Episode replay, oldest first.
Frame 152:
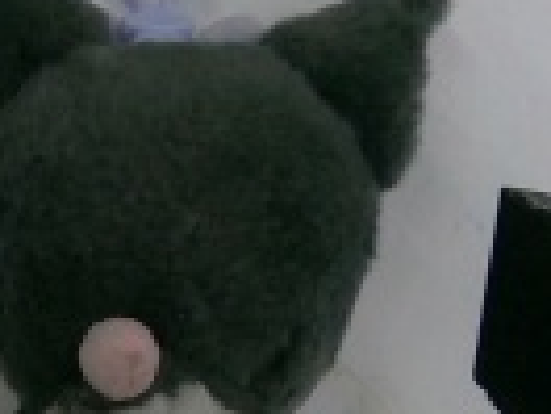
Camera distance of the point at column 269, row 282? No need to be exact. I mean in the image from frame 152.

118 mm

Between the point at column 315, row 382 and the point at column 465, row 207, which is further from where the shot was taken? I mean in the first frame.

the point at column 465, row 207

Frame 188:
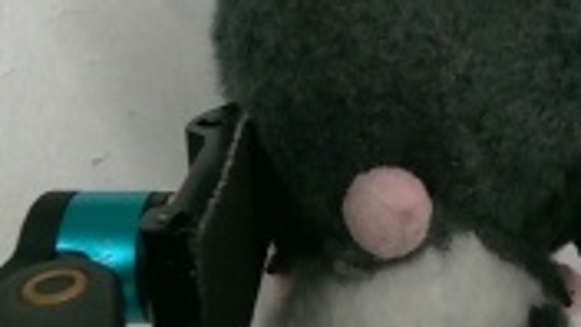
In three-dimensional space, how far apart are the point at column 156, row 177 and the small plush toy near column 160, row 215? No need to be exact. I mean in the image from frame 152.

5 mm

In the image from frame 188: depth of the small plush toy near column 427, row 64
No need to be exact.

71 mm

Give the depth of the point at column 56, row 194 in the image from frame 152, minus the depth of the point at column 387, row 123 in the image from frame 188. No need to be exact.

41 mm

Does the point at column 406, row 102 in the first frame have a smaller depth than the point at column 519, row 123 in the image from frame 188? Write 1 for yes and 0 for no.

0

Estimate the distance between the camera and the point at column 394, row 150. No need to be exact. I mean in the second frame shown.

74 mm

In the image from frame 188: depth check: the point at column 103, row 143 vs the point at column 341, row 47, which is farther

the point at column 103, row 143

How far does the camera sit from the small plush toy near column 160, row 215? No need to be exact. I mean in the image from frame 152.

114 mm

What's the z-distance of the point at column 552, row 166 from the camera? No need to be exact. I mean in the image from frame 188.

77 mm

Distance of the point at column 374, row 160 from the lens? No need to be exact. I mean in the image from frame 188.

74 mm

